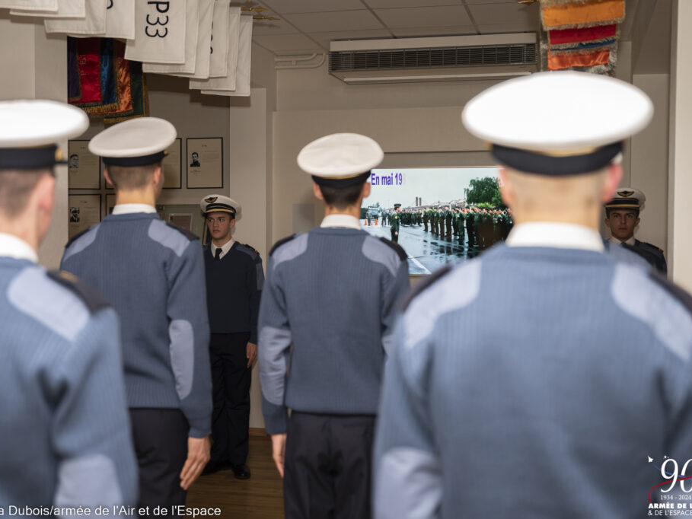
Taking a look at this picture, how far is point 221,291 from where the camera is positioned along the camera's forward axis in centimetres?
547

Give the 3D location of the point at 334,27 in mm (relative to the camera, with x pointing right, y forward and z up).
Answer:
(-93, 5851, 1880)

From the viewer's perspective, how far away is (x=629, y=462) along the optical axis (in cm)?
117

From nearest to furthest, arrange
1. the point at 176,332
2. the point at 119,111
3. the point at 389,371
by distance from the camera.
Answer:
1. the point at 389,371
2. the point at 176,332
3. the point at 119,111

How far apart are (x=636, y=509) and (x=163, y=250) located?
1.78 meters

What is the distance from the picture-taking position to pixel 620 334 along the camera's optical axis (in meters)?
1.15

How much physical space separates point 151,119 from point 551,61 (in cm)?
186

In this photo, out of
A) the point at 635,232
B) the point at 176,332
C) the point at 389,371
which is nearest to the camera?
the point at 389,371

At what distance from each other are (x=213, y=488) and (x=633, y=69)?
474 centimetres

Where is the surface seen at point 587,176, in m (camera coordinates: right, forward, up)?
(0.40, 1.21, 0.14)

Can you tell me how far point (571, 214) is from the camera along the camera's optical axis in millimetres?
1214

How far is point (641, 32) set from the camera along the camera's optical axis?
5287 millimetres

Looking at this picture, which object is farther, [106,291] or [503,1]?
[503,1]

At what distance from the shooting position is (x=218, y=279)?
5498 millimetres

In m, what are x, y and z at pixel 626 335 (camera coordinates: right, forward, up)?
(0.44, 1.15, -0.12)

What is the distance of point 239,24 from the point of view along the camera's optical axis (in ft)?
15.7

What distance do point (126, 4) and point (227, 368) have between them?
285cm

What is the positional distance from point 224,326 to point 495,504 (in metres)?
4.34

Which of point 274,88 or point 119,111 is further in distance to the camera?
point 274,88

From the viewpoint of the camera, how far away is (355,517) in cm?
259

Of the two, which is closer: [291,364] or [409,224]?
[291,364]

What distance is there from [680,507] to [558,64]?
262 cm

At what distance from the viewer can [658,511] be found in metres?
1.27
